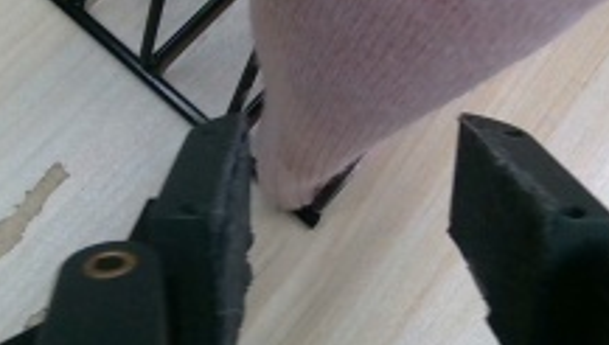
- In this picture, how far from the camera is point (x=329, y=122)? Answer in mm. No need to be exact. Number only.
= 103
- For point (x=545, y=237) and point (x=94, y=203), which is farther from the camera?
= point (x=94, y=203)
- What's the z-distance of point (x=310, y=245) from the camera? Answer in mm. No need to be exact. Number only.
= 171
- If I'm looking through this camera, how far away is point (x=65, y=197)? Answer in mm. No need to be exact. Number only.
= 170
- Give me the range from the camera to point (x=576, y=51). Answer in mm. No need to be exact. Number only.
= 186
